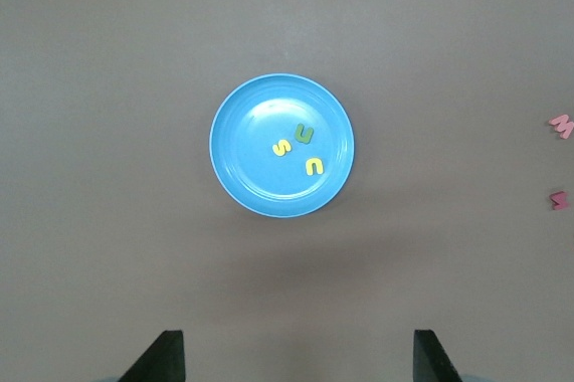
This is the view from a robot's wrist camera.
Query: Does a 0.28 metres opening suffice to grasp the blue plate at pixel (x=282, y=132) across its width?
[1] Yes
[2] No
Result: 1
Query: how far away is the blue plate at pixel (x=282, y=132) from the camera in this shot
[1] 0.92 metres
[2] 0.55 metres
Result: 2
